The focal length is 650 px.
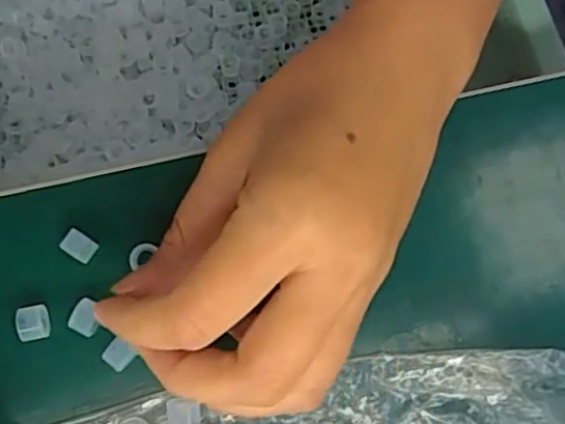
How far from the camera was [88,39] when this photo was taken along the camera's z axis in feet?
1.246

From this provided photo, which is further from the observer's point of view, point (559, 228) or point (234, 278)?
point (559, 228)

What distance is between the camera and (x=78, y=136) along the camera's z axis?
0.356 metres

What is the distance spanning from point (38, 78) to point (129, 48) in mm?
54

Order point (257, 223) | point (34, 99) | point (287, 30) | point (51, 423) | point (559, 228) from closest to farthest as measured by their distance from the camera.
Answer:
point (257, 223) → point (51, 423) → point (34, 99) → point (287, 30) → point (559, 228)

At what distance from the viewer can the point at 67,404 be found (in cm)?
23.3

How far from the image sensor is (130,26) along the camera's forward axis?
380 millimetres

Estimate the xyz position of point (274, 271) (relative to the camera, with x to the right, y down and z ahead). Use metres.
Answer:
(-0.002, 0.016, 0.179)

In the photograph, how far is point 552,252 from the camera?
0.879 meters

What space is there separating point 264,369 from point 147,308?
0.038m

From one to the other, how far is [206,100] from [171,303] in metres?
0.209

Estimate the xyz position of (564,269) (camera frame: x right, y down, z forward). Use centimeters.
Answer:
(37.2, 7.5, 86.9)

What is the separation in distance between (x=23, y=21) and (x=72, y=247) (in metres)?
0.202

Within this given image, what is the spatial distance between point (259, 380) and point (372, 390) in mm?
67

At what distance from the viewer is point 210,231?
0.685ft

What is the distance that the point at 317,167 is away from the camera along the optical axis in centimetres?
18.3

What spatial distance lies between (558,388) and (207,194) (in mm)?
139

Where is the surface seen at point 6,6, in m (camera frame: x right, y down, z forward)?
(-0.162, -0.120, 0.378)

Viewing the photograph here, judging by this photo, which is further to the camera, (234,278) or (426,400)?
(426,400)

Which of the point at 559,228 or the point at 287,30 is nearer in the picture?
the point at 287,30

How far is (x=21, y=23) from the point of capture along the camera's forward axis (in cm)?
37.6

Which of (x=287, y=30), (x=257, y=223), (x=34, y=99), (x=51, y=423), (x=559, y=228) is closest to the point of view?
(x=257, y=223)

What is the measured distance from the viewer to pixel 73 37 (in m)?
0.379
